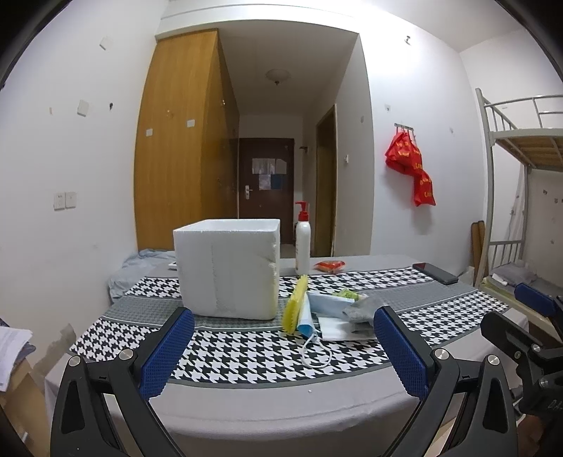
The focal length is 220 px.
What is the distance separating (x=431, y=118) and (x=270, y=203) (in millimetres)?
3147

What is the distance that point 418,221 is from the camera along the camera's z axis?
1.578m

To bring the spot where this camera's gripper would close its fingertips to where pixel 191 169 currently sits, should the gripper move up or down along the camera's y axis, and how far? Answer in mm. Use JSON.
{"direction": "up", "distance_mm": 583}

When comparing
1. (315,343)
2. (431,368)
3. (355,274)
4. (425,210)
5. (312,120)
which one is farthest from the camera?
(312,120)

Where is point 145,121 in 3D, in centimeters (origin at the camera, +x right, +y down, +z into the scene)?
(-110.6, -98.9, 127.0)

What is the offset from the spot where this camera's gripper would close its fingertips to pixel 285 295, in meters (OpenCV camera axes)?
(0.005, 0.079, 0.347)

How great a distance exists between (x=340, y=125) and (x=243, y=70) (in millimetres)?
1421

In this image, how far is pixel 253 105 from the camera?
323.9cm

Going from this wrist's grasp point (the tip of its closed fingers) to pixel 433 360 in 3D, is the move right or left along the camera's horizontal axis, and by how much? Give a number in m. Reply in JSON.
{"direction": "right", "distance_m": 0.058}

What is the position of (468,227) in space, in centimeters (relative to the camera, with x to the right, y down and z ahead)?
(196.3, -17.9, 167.2)

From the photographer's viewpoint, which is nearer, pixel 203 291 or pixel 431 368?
pixel 431 368

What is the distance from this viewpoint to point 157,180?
140.4 centimetres

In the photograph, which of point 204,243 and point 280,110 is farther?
point 280,110

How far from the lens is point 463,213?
162.8cm

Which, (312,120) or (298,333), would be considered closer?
(298,333)

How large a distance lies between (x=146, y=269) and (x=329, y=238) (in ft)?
8.066

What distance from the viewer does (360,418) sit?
167mm

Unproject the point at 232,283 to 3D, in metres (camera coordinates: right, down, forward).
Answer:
(-0.085, 0.065, 0.355)

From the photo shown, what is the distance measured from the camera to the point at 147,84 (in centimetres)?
117.9

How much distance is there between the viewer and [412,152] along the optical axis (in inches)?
52.25

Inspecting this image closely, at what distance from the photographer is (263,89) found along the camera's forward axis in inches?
102.26

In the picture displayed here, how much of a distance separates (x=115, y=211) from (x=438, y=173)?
8.601ft

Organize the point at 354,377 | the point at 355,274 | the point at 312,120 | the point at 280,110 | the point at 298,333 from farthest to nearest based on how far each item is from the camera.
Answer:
the point at 280,110, the point at 312,120, the point at 355,274, the point at 298,333, the point at 354,377

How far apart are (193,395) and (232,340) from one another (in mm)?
124

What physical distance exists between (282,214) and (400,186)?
2800 millimetres

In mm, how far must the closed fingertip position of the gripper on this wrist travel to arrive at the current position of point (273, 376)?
173

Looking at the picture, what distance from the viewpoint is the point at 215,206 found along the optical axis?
6.637 ft
